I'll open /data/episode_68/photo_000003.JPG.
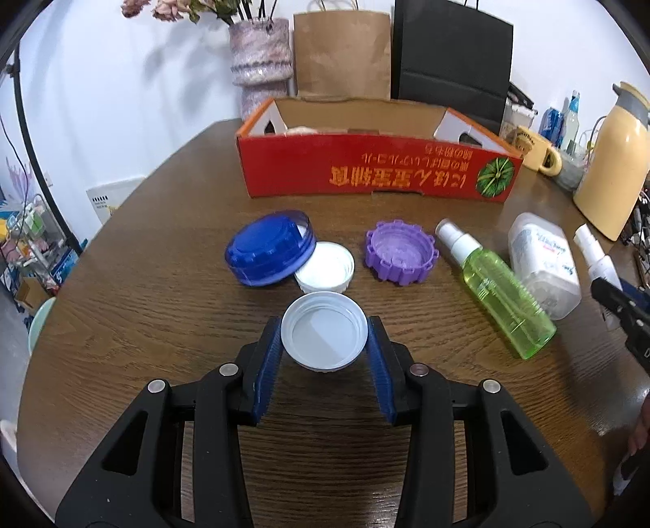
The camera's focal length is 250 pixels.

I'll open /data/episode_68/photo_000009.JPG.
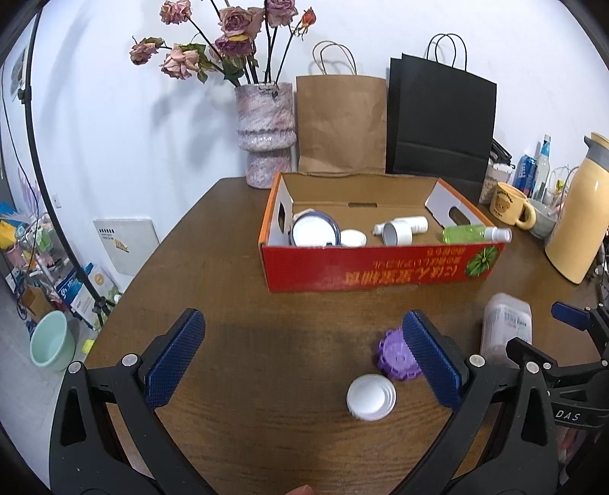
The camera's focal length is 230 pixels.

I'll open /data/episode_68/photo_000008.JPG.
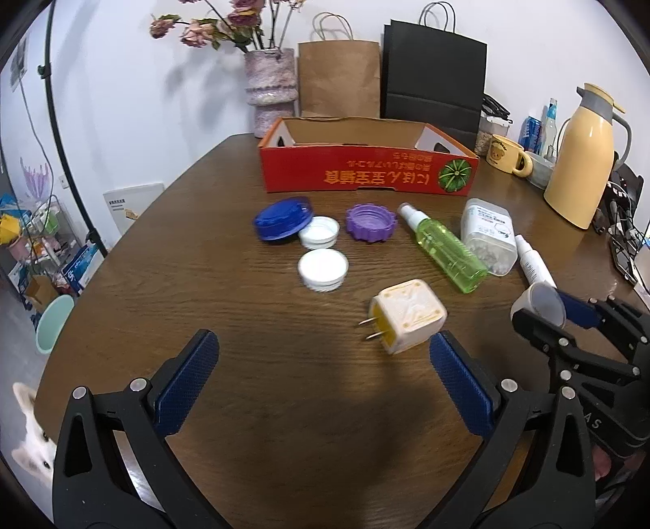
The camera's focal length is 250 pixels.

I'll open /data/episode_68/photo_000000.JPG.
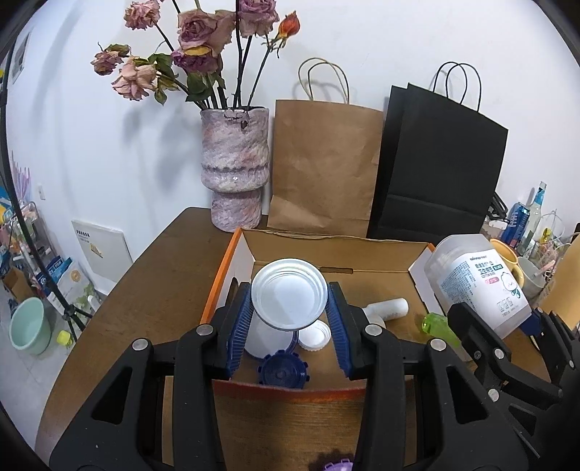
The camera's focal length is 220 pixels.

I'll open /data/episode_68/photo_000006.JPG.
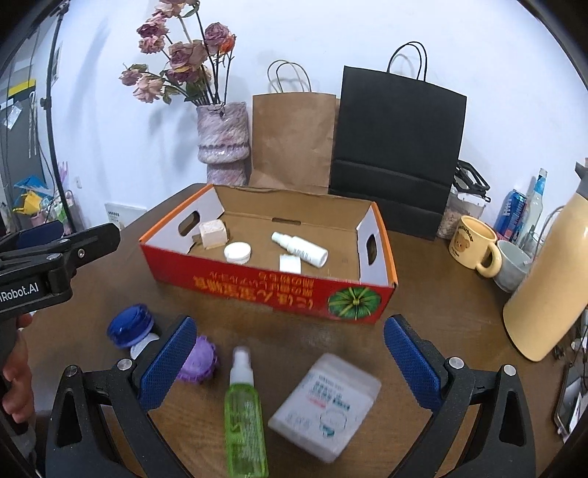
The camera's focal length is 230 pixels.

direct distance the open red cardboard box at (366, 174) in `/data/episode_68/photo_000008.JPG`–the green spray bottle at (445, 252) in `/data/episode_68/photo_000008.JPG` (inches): 6.6
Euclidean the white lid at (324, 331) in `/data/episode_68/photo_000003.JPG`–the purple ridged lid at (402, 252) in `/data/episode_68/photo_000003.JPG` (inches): 3.8
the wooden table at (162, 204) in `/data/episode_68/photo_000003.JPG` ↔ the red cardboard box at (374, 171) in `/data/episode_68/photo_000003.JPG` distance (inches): 9.9
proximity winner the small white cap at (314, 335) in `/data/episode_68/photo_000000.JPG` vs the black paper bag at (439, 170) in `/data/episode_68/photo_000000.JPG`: small white cap
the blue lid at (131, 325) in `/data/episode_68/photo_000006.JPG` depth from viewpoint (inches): 7.6
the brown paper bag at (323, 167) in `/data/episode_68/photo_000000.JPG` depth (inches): 15.6
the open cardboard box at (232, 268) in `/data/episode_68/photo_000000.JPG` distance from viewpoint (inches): 10.7
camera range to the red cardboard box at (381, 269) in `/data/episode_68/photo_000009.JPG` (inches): 9.8
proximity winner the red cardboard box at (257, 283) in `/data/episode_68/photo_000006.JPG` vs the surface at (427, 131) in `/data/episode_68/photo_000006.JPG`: red cardboard box at (257, 283) in `/data/episode_68/photo_000006.JPG`
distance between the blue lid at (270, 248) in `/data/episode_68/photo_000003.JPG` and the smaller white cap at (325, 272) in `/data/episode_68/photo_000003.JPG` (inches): 1.5
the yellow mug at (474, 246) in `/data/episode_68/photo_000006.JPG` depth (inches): 13.0
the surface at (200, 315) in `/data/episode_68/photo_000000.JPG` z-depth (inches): 10.5
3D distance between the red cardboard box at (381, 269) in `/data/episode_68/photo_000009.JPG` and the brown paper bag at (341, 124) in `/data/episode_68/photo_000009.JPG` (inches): 14.2
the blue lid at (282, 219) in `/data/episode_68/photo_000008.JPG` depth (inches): 9.7
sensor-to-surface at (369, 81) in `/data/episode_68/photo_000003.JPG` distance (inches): 16.5
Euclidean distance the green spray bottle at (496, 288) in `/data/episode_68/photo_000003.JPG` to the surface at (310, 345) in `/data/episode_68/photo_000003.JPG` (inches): 5.1
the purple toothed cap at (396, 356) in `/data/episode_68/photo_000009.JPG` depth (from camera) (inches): 7.1
